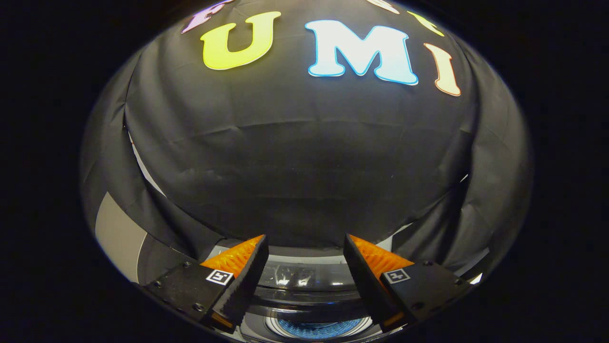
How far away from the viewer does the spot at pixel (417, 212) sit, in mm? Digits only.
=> 748
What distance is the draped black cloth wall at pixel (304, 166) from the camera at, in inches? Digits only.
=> 22.7
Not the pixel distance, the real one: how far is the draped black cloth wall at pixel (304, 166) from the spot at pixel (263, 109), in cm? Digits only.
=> 28.3
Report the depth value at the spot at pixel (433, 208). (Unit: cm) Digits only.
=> 70.7
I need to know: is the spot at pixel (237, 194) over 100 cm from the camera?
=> No.
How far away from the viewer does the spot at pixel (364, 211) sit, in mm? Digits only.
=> 704
